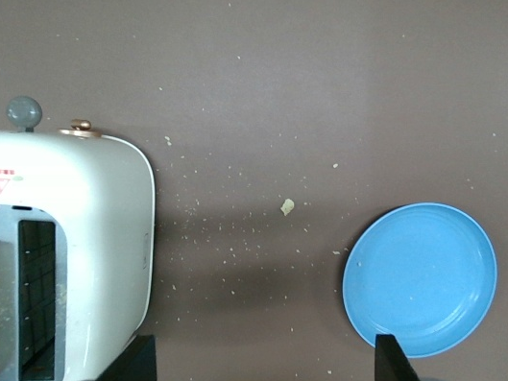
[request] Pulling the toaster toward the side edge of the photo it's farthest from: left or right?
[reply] right
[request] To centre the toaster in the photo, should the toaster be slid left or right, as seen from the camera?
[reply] right
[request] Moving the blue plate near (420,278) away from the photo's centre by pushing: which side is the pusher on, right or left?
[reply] left
